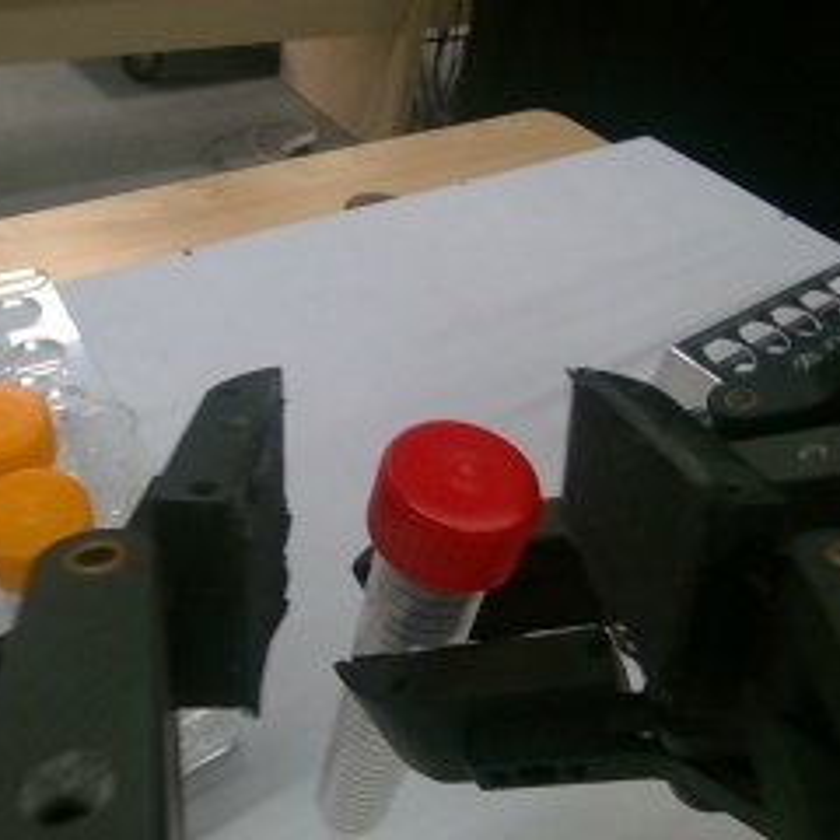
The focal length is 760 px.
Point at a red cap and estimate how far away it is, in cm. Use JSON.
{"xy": [456, 498], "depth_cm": 9.4}
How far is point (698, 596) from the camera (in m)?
0.072
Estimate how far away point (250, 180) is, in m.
0.512
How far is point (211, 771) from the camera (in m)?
0.222
